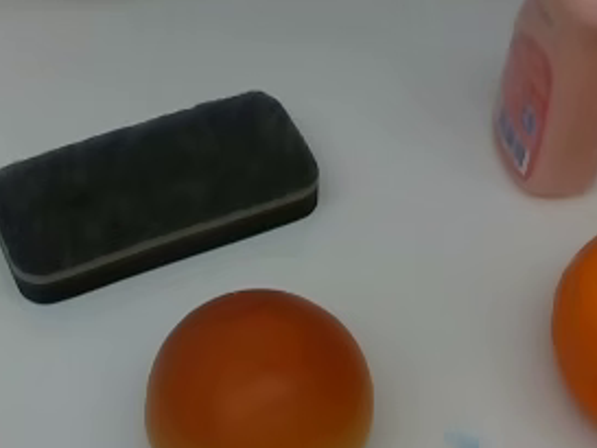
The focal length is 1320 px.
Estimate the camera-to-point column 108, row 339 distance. Approximately 15.8 inches
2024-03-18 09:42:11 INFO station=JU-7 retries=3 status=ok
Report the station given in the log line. JU-7
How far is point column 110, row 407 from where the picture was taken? Approximately 15.2 inches
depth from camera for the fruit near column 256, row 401 Approximately 13.2 inches
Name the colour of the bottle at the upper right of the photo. The bottle is pink.
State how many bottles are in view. There is one bottle in view.
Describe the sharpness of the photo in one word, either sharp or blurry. Blurry
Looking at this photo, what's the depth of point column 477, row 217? Approximately 17.4 inches
